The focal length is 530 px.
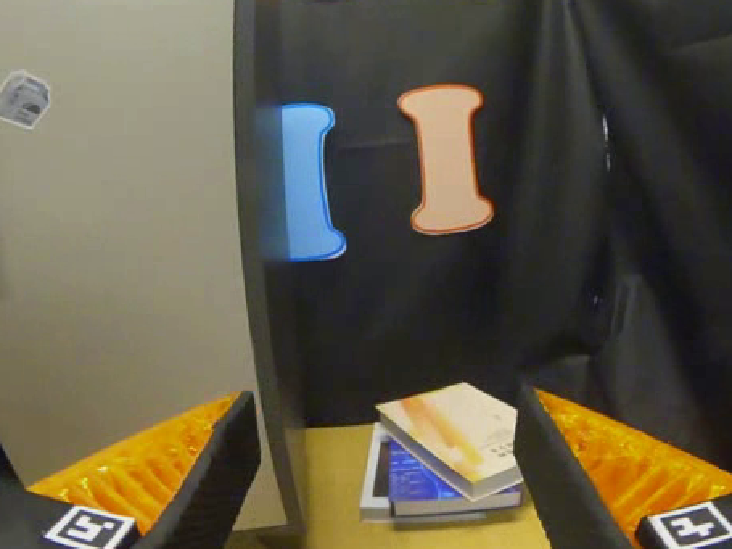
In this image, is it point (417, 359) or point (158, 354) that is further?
point (417, 359)

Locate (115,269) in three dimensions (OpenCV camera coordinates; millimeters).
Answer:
(-188, 3, 354)

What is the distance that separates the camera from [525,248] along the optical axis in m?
0.964

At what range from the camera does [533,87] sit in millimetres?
901

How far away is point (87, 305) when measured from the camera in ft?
1.167

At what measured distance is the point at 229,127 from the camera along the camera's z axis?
14.05 inches

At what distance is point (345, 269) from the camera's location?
36.38 inches

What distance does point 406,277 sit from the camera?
3.101 ft

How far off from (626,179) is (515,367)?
1.577ft

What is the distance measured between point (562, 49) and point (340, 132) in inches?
19.24

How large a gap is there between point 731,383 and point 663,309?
0.225m

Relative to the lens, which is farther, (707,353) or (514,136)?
(514,136)

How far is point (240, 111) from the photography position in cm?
35.6

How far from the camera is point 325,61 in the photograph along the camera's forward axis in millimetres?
835

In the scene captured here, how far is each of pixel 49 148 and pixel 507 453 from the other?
0.656 m

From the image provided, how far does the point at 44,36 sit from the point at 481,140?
0.784m

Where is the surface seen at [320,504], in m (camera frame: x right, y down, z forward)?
(-0.067, 0.383, 0.675)

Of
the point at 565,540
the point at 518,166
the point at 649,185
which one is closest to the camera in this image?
the point at 565,540

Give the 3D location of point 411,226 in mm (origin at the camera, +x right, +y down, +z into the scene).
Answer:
(82, -98, 924)

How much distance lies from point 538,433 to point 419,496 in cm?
54.6

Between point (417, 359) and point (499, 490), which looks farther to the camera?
point (417, 359)

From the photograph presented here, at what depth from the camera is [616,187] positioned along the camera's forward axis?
0.875 meters

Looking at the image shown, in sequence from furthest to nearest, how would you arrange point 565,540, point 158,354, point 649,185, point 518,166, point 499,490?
point 518,166, point 649,185, point 499,490, point 158,354, point 565,540
